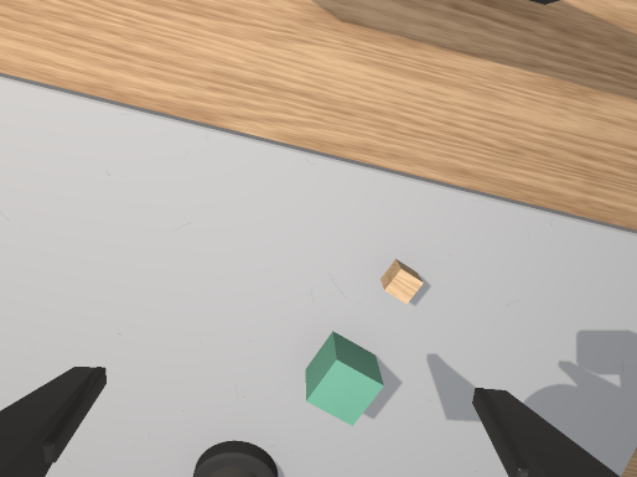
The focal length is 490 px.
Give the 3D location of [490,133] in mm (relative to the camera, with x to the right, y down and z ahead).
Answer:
(370, -228, 1058)

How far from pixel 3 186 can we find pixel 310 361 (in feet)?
1.074

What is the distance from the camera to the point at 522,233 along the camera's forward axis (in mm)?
452

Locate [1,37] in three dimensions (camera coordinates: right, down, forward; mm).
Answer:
(-650, -412, 957)

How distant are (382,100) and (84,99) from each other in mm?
732

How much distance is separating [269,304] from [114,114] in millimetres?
220

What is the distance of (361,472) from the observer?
0.532 meters

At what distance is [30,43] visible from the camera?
0.963 m

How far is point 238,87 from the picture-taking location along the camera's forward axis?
1.007 meters

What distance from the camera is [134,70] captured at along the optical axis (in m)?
0.988

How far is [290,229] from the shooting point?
17.44 inches

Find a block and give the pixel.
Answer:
(402, 281)

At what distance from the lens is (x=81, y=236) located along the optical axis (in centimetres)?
43.7

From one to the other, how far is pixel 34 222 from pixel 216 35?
0.676 m

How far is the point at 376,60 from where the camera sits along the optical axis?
1.001 meters

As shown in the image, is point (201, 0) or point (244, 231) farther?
point (201, 0)
